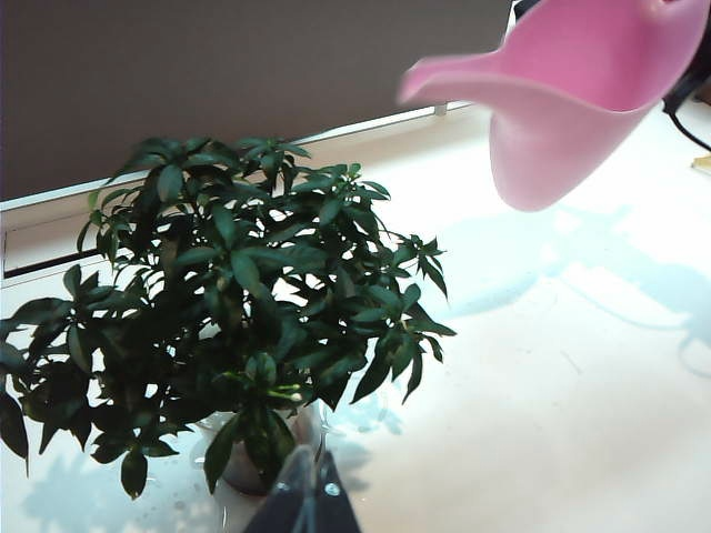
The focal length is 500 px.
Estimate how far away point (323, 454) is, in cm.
47.1
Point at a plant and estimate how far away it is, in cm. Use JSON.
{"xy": [260, 278], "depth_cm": 22.1}
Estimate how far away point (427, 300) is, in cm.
60.5
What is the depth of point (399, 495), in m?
0.45
